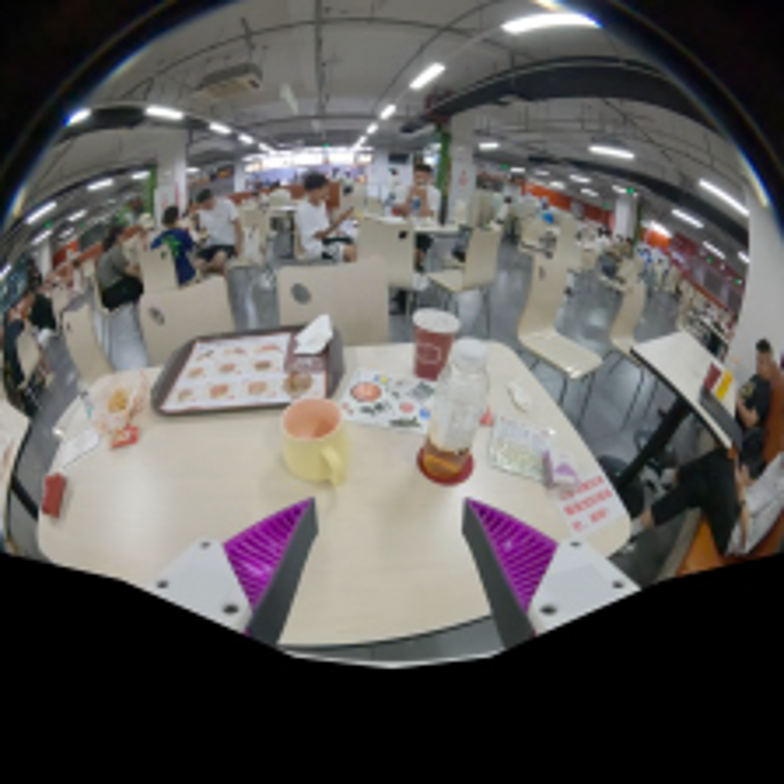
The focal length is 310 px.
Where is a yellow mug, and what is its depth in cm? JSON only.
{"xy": [320, 446], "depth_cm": 37.5}
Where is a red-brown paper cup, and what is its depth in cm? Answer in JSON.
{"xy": [435, 330], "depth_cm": 54.5}
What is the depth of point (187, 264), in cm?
190.6
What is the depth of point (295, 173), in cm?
569.9
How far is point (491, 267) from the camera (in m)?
2.014
